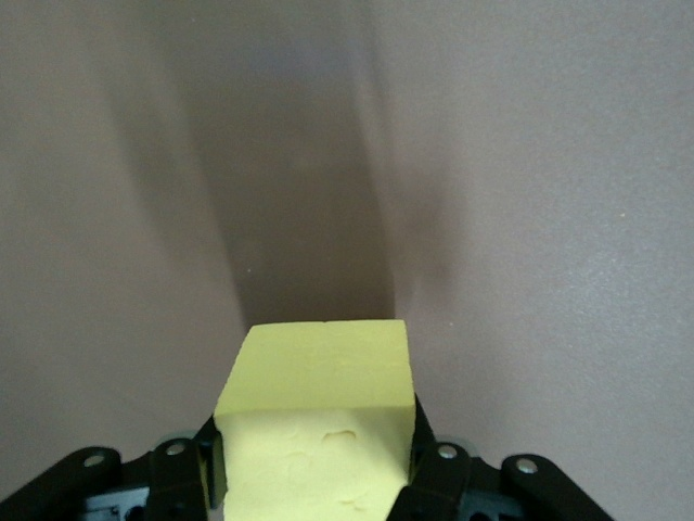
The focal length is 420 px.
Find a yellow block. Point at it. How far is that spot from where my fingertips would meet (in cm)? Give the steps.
Where the fingertips would meet: at (324, 424), depth ≈ 16.4 cm
Yellow block: at (315, 413), depth ≈ 11.6 cm
Ahead = object depth − fingertip depth = 11.6 − 16.4 = -4.8 cm
Right of the fingertips ≈ 0.1 cm
Down from the fingertips ≈ -2.1 cm
Total distance = √(ahead² + right² + down²) = √((-4.8)² + 0.1² + (-2.1)²) = 5.2 cm
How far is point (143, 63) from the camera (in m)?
0.178
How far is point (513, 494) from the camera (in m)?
0.101
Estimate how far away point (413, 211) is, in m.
0.171
